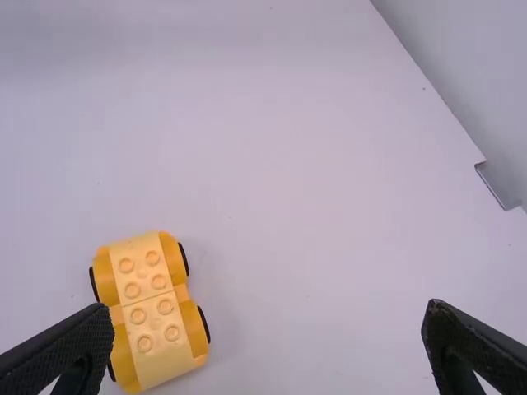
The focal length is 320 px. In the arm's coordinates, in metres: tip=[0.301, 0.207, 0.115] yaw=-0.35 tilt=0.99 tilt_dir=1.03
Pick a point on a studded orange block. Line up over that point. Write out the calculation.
Studded orange block: at (137, 273)
Where the gripper would land: (208, 355)
Error right in the image ≈ -0.051 m
Error up in the image ≈ 0.043 m
Image right, in the arm's axes = (cos(yaw), sin(yaw)) = (cos(-0.35), sin(-0.35)) = (0.939, -0.343)
Image up, in the arm's axes = (-sin(yaw), cos(yaw)) = (0.343, 0.939)
Move = error right × image right + error up × image up = -0.051 × (0.939, -0.343) + 0.043 × (0.343, 0.939) = (-0.033, 0.058) m
Goal = tip + move = (0.301, 0.207) + (-0.033, 0.058) = (0.268, 0.265) m
Length of the move = √((-0.033)² + 0.058²) = 0.067 m
Already lined up (within 0.02 m)? 0.067 ≥ 0.02, so no
